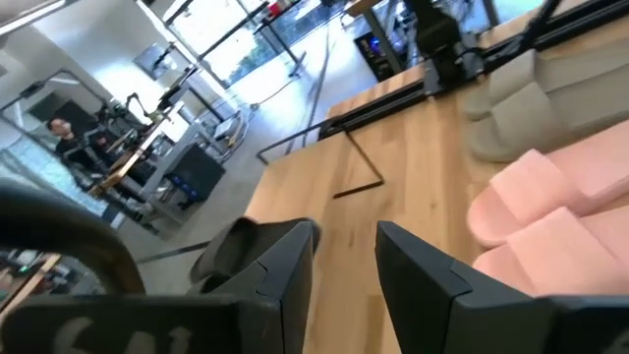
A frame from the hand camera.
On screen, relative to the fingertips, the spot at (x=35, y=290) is lower.
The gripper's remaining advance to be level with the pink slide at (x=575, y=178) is 0.276 meters.
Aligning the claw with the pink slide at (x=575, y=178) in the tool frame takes 0.314 meters right and 0.077 meters down.
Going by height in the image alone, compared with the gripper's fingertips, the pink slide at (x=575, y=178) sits higher.
